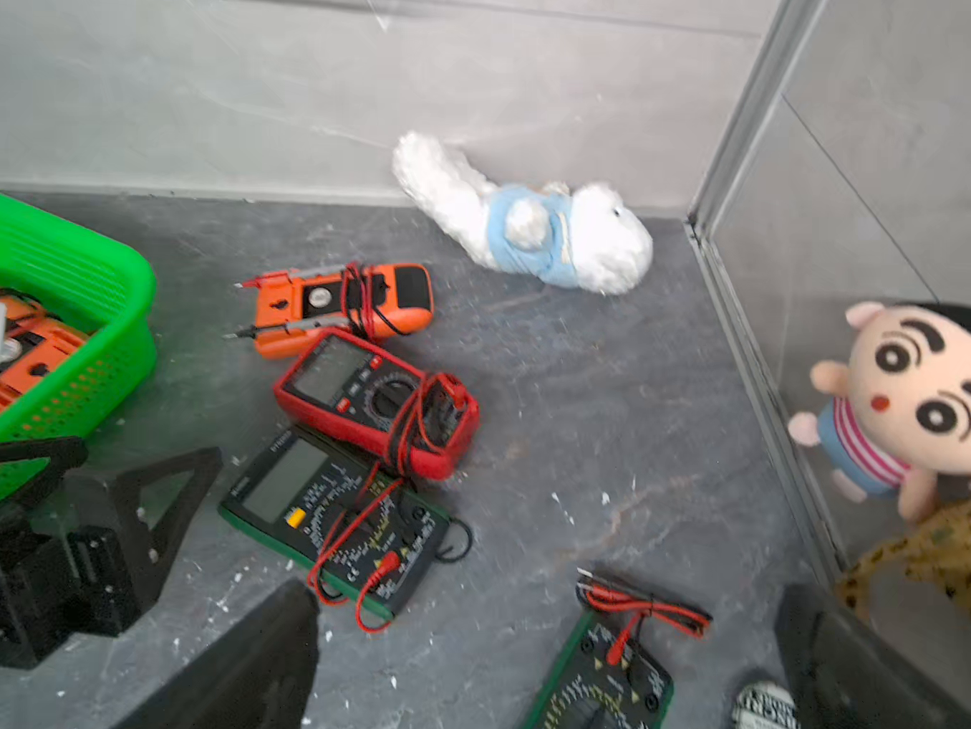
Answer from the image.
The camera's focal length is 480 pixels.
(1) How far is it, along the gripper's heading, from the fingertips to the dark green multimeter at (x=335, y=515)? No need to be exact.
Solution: 8 inches.
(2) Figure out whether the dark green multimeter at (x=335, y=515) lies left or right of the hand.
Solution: Left.
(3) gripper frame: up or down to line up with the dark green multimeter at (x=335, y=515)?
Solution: Down.
